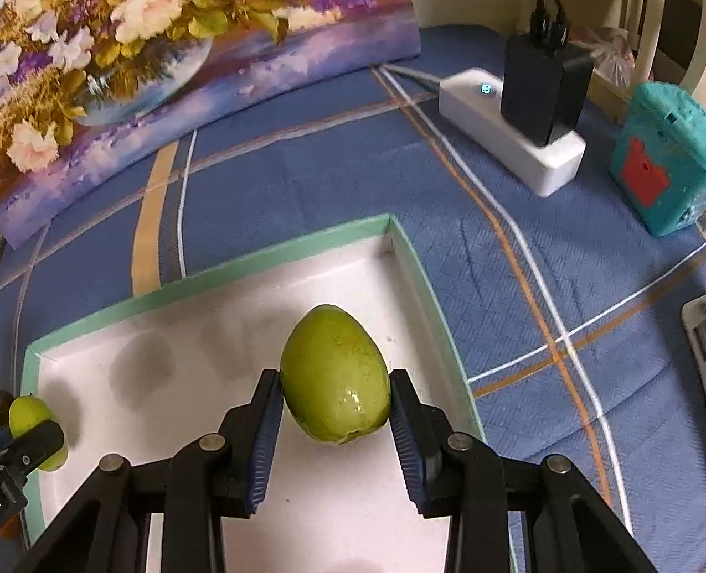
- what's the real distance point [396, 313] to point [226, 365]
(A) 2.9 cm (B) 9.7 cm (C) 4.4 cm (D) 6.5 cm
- (B)
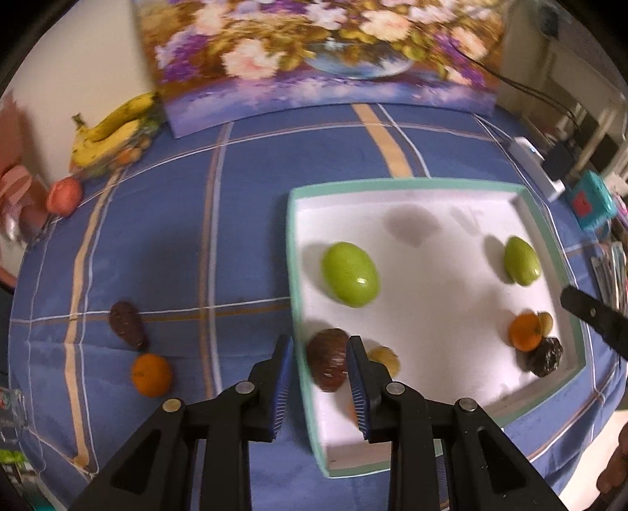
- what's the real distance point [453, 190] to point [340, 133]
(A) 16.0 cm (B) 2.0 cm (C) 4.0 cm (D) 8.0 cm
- (A)
